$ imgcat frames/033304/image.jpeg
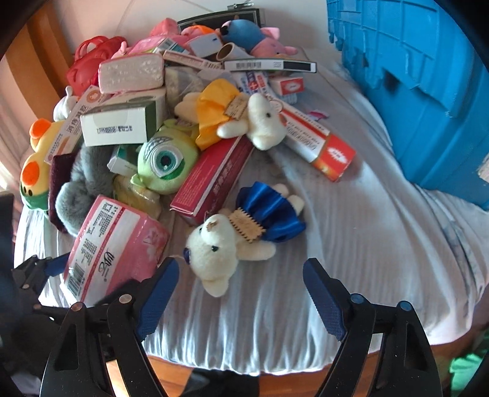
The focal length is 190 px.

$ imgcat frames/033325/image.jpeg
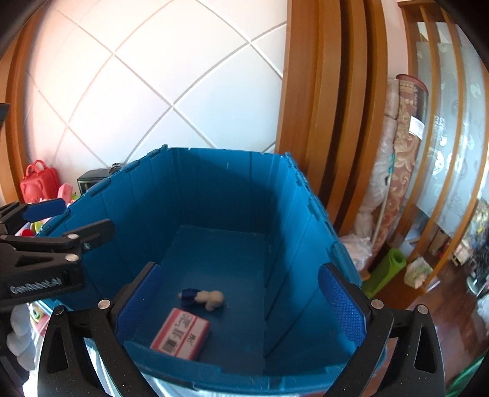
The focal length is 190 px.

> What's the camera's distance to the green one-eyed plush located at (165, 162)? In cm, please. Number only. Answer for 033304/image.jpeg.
16.0
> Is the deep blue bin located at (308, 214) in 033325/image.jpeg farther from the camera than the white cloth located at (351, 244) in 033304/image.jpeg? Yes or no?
Yes
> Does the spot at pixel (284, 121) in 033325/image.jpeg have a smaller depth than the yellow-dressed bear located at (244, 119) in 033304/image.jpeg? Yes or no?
No
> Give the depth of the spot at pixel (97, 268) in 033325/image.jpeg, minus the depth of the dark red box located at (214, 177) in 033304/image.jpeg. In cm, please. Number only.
10.2
